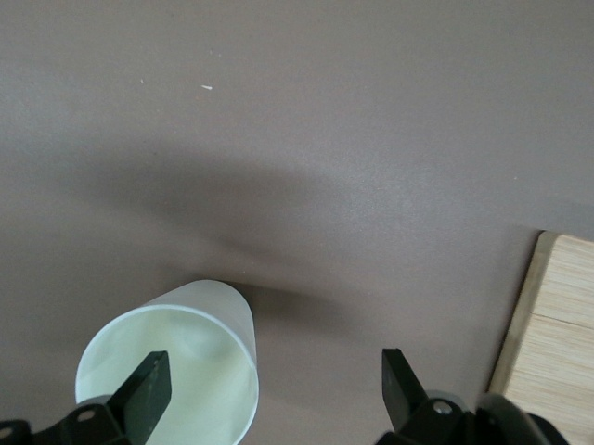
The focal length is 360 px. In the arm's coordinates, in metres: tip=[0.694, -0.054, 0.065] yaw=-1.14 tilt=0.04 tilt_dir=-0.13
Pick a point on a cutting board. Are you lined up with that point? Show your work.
Cutting board: pixel (545, 363)
Spot straight below the gripper: (279, 310)
Gap right in the image: about 0.163 m
Gap up in the image: about -0.033 m
Image right, in the arm's axes = (cos(yaw), sin(yaw)) = (cos(-1.14), sin(-1.14)) = (0.418, -0.909)
Image up, in the arm's axes = (-sin(yaw), cos(yaw)) = (0.909, 0.418)
Move = gap right * image right + gap up * image up = 0.163 * (0.418, -0.909) + (-0.033) * (0.909, 0.418) = (0.038, -0.162) m
Goal = tip + move = (0.694, -0.054) + (0.038, -0.162) = (0.732, -0.216) m
Length of the move = sqrt(0.038^2 + (-0.162)^2) = 0.166 m
Lined up (within 0.02 m)? 0.166 >= 0.02, so no
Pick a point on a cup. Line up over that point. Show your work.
Cup: pixel (225, 375)
Spot straight below the gripper: (279, 310)
Gap right in the image: about -0.031 m
Gap up in the image: about -0.032 m
Image right, in the arm's axes = (cos(yaw), sin(yaw)) = (cos(-1.14), sin(-1.14)) = (0.418, -0.909)
Image up, in the arm's axes = (-sin(yaw), cos(yaw)) = (0.909, 0.418)
Move = gap right * image right + gap up * image up = -0.031 * (0.418, -0.909) + (-0.032) * (0.909, 0.418) = (-0.042, 0.015) m
Goal = tip + move = (0.694, -0.054) + (-0.042, 0.015) = (0.652, -0.039) m
Length of the move = sqrt((-0.042)^2 + 0.015^2) = 0.045 m
Lined up before the move (within 0.02 m)? 0.045 >= 0.02, so no
